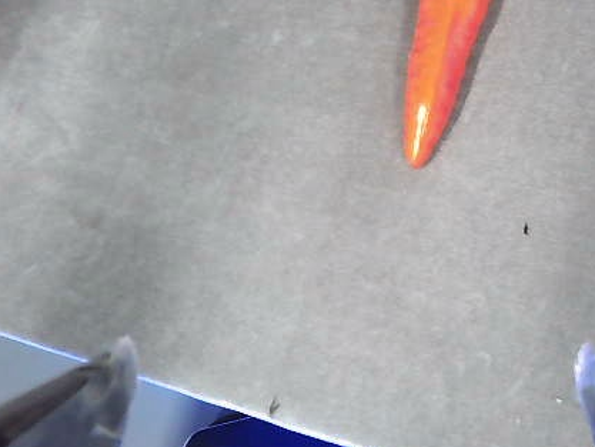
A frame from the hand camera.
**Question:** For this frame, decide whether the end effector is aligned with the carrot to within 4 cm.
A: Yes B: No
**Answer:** B

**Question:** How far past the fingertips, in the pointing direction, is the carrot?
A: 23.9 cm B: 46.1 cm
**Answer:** A

